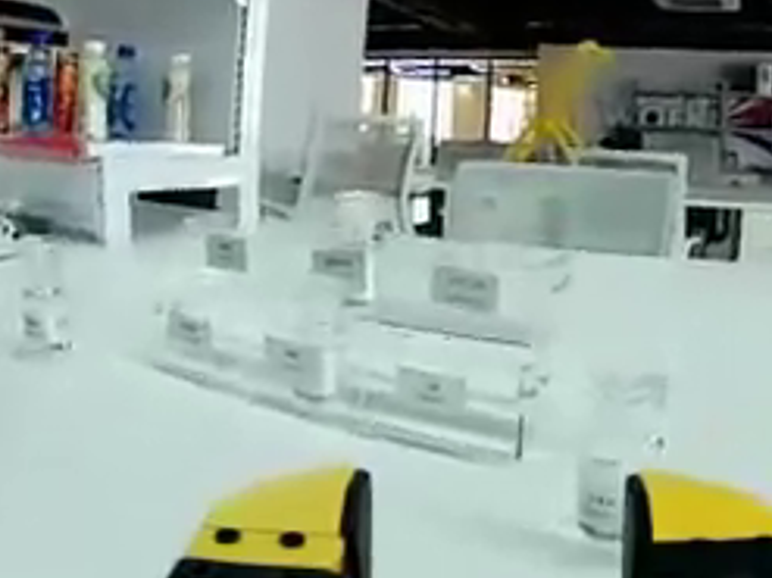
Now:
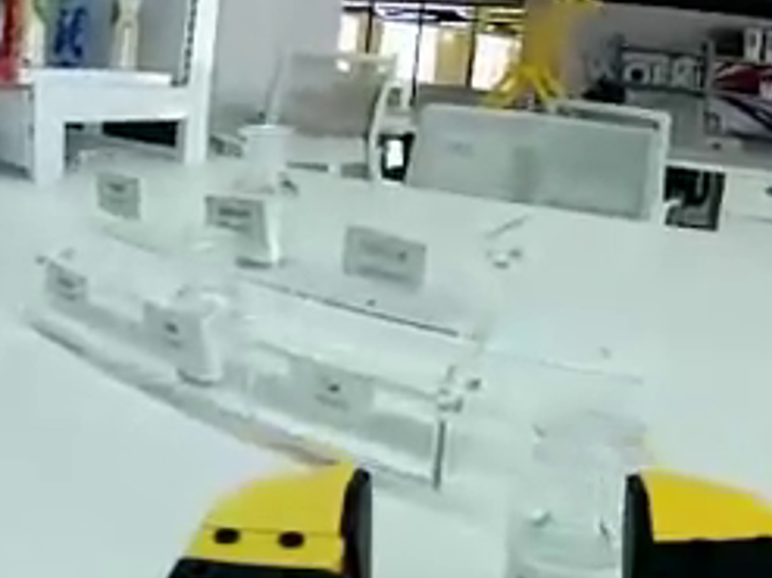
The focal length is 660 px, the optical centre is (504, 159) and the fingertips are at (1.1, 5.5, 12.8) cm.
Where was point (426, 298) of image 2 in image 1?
[501, 317]
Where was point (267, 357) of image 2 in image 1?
[375, 372]
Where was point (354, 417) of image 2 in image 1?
[451, 410]
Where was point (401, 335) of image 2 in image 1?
[483, 347]
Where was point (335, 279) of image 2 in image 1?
[427, 307]
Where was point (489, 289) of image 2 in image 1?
[549, 307]
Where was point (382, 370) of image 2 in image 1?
[471, 373]
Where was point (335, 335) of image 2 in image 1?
[431, 351]
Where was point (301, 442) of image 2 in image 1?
[408, 434]
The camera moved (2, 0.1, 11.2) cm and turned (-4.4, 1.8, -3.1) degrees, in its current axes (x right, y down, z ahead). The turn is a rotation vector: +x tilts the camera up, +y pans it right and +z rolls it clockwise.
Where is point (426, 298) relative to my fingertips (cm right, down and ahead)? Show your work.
Match in image 1: (501, 317)
Lens distortion: small
Corrected for the turn = (501, 317) rotated by (4.4, -1.8, 3.1) degrees = (473, 263)
Disparity in x = 473 − 426 = 47 px
Pixels from centre = 473 − 504 = -31 px
Depth = (focal length × move right − pixels from centre × move ahead) / disparity = (660 × 2 − (-31) × 11.2) / 47 = (1320 − (-347.2)) / 47 = 1667.2 / 47 = 35.5 cm
Right of the camera ≈ -4.3 cm
Down from the camera ≈ 7.6 cm
Offset = (right, down, depth) − fingertips = (-4.3, 7.6, 35.5) − (1.1, 5.5, 12.8) = (-5.4, 2.1, 22.7) cm
Would the fingertips close on that exact spot? no
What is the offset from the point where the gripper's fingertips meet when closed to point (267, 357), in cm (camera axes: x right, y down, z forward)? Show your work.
Match in image 1: (375, 372)
Lens distortion: too large to triangulate
Depth by eye ≈ 33.1 cm
Right of the camera ≈ -12.9 cm
Down from the camera ≈ 10.8 cm
Offset = (right, down, depth) − fingertips = (-12.9, 10.8, 33.1) − (1.1, 5.5, 12.8) = (-14.0, 5.3, 20.3) cm
Would the fingertips close on that exact spot? no
